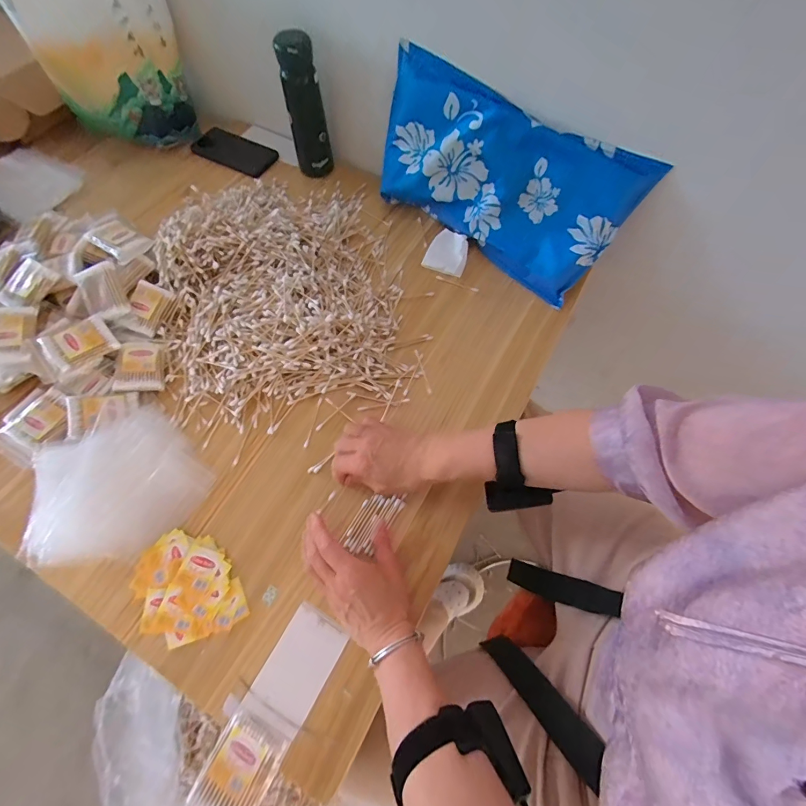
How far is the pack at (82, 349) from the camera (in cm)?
50.1
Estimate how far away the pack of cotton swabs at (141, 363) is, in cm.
50.9
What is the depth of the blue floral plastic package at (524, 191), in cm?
56.0
